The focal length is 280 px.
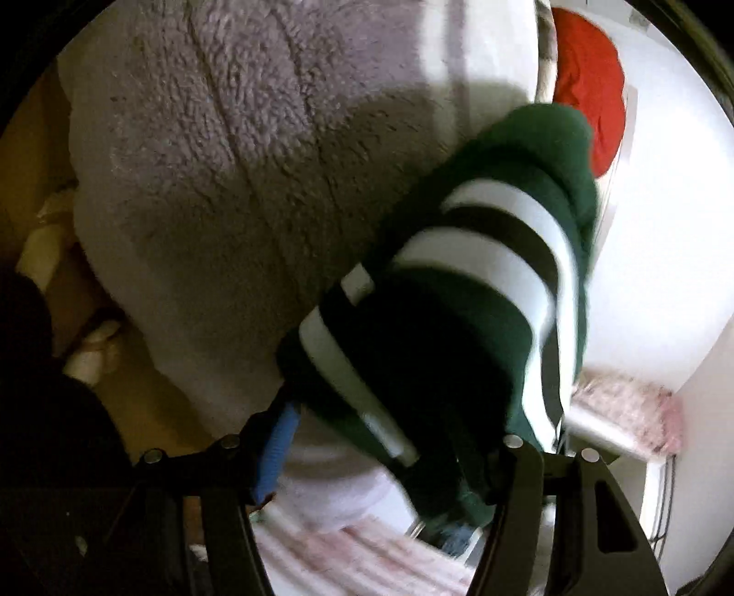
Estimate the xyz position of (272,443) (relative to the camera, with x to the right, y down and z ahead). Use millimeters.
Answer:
(-32, 43, 81)

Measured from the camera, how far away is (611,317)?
153.6cm

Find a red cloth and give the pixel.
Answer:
(592, 92)

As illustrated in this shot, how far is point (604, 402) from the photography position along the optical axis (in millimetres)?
1334

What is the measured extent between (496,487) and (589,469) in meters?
0.032

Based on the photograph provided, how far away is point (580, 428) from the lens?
1.344 m

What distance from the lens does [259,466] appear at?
0.225ft

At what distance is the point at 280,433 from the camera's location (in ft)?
0.288

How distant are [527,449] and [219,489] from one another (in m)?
0.090

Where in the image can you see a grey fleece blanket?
(220,174)

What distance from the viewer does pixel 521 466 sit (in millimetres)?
64

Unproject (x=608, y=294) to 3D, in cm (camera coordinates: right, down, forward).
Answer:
(167.3, -12.7, 147.0)

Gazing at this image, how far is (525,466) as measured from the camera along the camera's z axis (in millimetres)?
63

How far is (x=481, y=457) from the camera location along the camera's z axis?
0.243 ft
